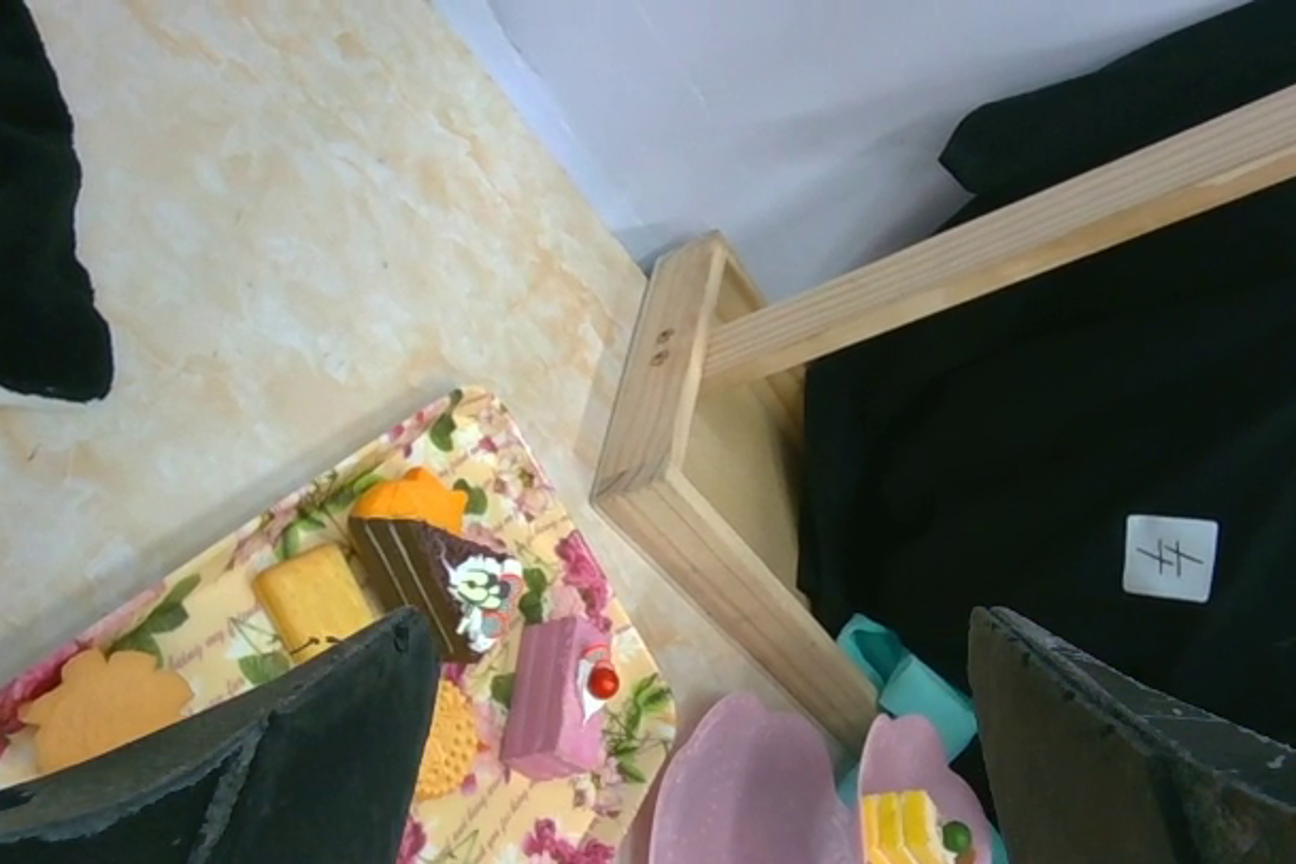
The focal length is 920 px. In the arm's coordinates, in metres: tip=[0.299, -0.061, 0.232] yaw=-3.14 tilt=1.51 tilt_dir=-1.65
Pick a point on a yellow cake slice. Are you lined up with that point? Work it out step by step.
Yellow cake slice: at (901, 824)
Going straight down, the gripper lands at: (48, 829)
Gap right in the picture ≈ 0.294 m
Gap up in the picture ≈ 0.050 m
Picture right, in the arm's axes = (cos(yaw), sin(yaw)) = (cos(-3.14), sin(-3.14)) = (-1.000, -0.002)
Picture up, in the arm's axes = (-sin(yaw), cos(yaw)) = (0.002, -1.000)
Move = gap right × picture right + gap up × picture up = 0.294 × (-1.000, -0.002) + 0.050 × (0.002, -1.000) = (-0.294, -0.051) m
Goal = tip + move = (0.299, -0.061) + (-0.294, -0.051) = (0.005, -0.112) m
Length of the move = √((-0.294)² + (-0.051)²) = 0.298 m
Lined up (within 0.02 m)? 0.298 ≥ 0.02, so no
